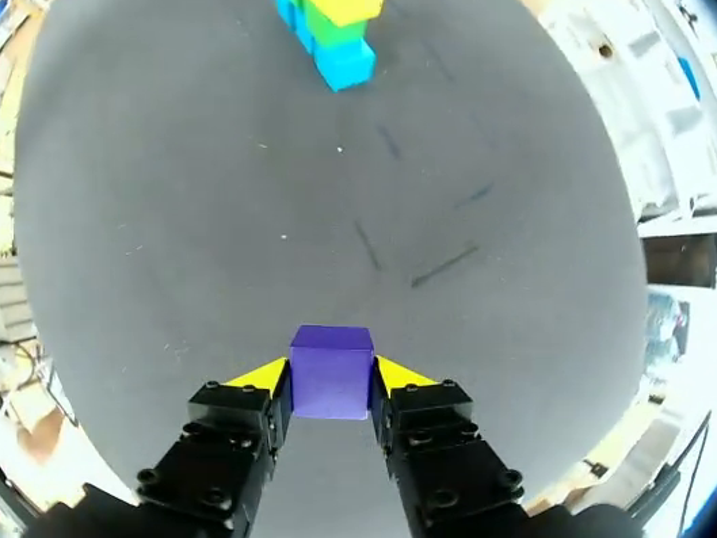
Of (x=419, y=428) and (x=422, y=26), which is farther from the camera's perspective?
(x=422, y=26)

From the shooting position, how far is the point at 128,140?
0.519 ft

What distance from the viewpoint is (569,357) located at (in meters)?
0.218

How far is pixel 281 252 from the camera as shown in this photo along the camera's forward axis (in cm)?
17.9

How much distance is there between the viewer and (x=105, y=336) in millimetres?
163

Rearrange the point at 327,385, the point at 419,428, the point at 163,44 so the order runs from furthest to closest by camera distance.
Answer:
the point at 163,44
the point at 327,385
the point at 419,428

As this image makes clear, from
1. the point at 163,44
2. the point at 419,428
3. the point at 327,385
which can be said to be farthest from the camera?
the point at 163,44

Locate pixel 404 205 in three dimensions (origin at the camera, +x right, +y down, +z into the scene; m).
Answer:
(0.031, -0.043, 0.188)

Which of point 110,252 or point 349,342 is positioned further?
point 110,252

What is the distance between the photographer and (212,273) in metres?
0.174

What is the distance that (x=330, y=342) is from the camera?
101 millimetres

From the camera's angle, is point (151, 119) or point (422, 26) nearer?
point (151, 119)

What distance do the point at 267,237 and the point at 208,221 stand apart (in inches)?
1.74

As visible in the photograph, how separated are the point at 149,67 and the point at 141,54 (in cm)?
2.9

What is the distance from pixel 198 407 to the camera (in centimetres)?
6.5

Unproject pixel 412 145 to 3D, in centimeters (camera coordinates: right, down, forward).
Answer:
(3.9, -8.6, 18.7)

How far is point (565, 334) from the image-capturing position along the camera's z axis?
215 mm

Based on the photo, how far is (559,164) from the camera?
20.5 centimetres

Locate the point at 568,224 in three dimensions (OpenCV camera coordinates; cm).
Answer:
(19.4, -3.8, 20.9)

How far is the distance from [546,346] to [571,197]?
13.9 centimetres

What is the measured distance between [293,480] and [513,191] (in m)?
0.298

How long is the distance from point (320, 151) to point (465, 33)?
194mm

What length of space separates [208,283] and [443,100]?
22.0cm
